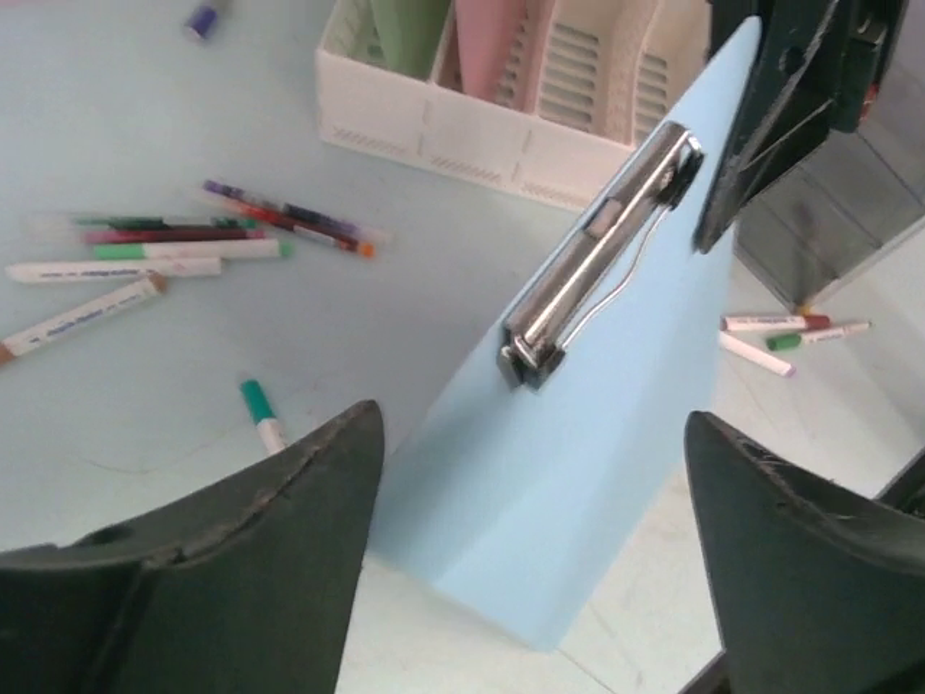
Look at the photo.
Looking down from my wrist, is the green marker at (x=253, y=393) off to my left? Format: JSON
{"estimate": true}
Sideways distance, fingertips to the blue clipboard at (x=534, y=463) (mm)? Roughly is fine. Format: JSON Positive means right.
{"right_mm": -2}
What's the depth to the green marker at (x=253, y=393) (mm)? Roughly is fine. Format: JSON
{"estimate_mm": 410}
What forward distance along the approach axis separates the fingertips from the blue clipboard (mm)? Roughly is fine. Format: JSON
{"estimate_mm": 32}
